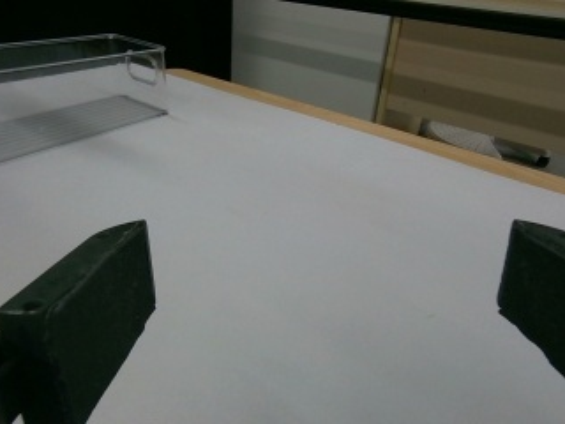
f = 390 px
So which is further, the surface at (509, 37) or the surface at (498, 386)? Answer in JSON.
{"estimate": "surface at (509, 37)"}
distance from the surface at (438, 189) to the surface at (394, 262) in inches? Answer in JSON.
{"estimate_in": 4.7}
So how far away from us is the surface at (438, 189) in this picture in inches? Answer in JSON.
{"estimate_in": 13.0}
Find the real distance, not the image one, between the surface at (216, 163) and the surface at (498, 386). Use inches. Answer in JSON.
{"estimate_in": 10.6}
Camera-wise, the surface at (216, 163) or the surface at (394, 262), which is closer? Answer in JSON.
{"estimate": "surface at (394, 262)"}
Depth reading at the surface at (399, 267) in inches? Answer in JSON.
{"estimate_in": 9.5}
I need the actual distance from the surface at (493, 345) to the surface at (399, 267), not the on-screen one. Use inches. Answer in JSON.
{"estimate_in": 2.7}
